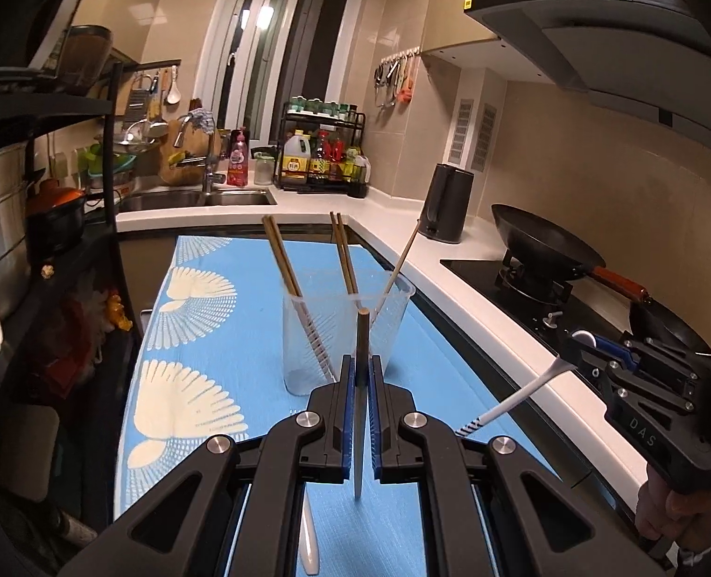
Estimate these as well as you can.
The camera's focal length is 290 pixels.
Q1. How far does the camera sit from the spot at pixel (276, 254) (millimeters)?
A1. Roughly 284 millimeters from the viewpoint.

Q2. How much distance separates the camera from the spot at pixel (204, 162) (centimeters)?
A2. It's 103.7 centimeters away.

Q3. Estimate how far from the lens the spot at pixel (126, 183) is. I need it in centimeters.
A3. About 91.7 centimeters.

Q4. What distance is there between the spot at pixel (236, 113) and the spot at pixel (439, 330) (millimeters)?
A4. 1398 millimeters

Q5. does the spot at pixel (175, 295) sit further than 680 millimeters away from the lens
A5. no

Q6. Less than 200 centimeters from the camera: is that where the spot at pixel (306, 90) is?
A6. yes

